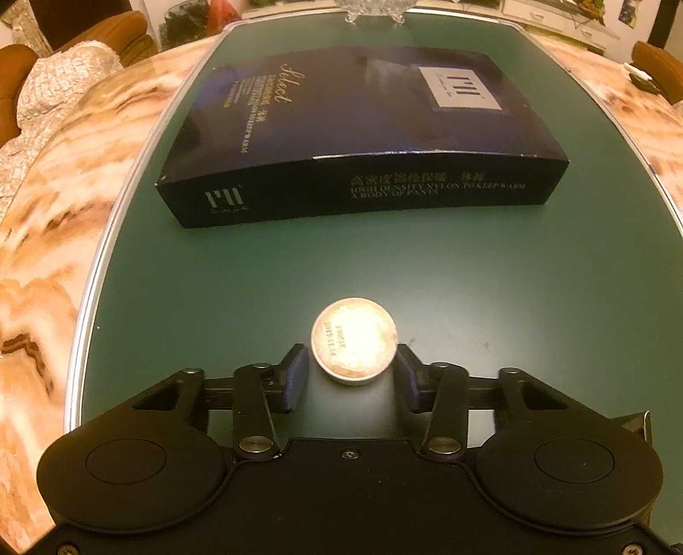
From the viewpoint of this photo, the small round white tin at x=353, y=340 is 14.8 centimeters away.
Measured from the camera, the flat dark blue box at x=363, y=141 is 17.5 centimeters away.
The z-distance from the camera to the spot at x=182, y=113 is 29.0 centimeters.
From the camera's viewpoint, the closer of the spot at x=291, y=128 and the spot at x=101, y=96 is the spot at x=291, y=128.
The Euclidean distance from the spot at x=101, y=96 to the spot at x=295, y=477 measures 69.9 centimeters.
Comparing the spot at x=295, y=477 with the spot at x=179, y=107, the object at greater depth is the spot at x=179, y=107.
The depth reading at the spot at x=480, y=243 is 19.8 centimeters.
